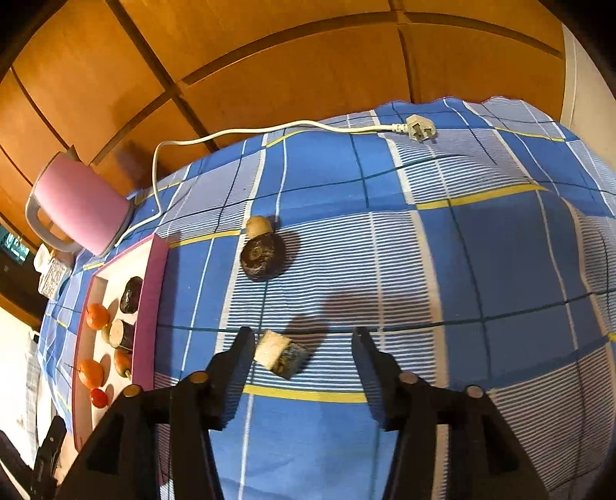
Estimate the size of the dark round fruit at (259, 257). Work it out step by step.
Real span ≈ 4.0 cm
Edges: (240, 262), (285, 252)
Span in pixels = √((285 − 240)² + (262 − 252)²) = 46 px
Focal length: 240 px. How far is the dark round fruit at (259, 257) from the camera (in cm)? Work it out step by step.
Depth = focal length × real span / span in pixels = 240 × 4.0 / 46 = 20.9 cm
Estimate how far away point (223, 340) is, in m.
0.189
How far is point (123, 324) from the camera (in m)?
0.199
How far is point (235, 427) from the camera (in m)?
0.144
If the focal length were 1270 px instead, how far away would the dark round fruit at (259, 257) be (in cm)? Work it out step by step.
Depth = focal length × real span / span in pixels = 1270 × 4.0 / 46 = 110.4 cm
